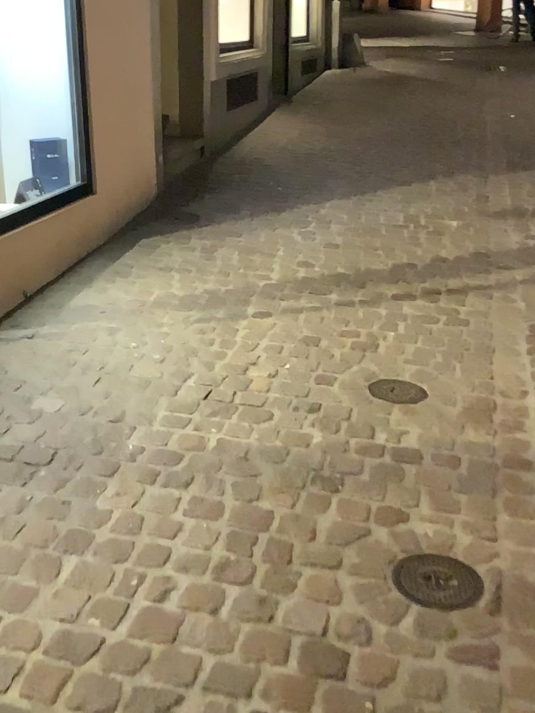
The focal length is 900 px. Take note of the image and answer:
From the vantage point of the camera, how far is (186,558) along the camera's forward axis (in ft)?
7.03

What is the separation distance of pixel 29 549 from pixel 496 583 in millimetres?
1083

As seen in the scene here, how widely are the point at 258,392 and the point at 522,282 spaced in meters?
1.57

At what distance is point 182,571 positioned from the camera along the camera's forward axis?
210cm

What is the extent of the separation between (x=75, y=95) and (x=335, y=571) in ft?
9.67

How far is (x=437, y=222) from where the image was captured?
484 cm

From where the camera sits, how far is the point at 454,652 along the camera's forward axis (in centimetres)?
190

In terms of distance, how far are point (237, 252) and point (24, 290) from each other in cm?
110

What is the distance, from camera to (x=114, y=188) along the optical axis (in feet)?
15.4

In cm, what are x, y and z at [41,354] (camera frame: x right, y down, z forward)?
(-80, -1, 318)

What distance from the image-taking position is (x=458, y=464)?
257 cm

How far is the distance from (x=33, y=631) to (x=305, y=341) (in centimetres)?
169

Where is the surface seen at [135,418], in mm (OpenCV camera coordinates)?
(-404, 187, 2757)

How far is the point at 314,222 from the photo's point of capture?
4861mm

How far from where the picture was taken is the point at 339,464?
2.55 metres

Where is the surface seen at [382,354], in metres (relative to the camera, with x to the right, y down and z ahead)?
(0.41, -0.01, 3.24)

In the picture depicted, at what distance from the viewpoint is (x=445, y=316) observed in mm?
3571
